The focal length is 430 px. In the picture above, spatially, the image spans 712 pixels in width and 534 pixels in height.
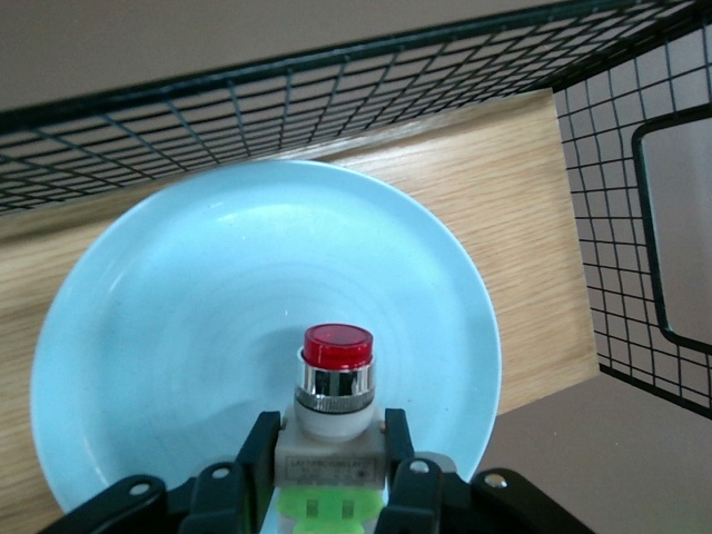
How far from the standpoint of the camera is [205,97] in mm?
128

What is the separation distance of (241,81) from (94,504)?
4.20 inches

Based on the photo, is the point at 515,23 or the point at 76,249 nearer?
the point at 515,23

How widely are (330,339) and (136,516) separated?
0.070 m

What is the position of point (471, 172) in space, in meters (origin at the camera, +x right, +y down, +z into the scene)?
(0.064, -0.057, 0.246)

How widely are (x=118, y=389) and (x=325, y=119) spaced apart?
0.487ft

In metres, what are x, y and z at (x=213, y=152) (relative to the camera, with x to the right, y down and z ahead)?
(-0.064, -0.052, 0.187)

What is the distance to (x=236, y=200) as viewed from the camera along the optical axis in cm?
18.9

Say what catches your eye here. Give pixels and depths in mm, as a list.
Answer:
- red button [335, 353]: 136 mm

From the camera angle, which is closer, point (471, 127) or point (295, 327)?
point (295, 327)

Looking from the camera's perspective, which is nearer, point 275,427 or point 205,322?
point 275,427

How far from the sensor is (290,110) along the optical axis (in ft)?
0.525

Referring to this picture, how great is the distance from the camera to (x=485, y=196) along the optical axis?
249mm

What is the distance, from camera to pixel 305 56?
103mm

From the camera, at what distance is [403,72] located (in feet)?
0.575

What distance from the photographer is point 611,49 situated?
20.8 centimetres

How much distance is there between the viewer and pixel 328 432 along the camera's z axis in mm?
136

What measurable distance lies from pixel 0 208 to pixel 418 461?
0.629ft
